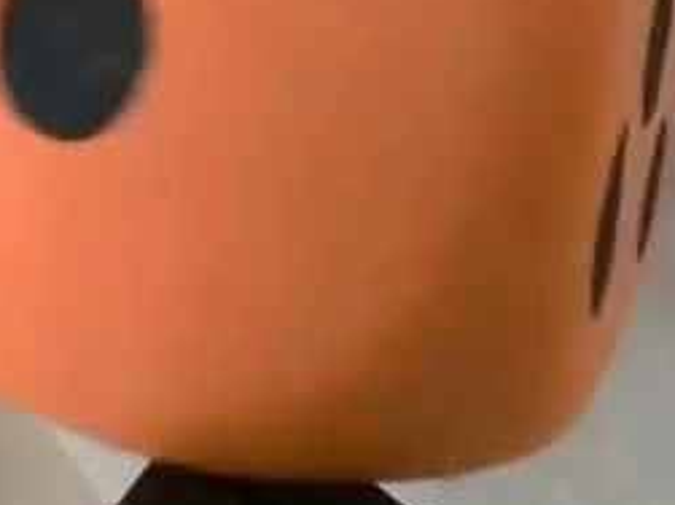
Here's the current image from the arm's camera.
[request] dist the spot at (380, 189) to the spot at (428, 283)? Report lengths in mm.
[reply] 8
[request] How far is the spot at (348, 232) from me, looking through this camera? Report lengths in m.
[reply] 0.07
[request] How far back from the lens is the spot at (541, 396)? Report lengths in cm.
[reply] 8
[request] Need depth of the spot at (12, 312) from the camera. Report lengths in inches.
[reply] 3
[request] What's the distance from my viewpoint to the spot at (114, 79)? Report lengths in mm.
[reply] 72
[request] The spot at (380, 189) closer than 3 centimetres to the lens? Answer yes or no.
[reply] no
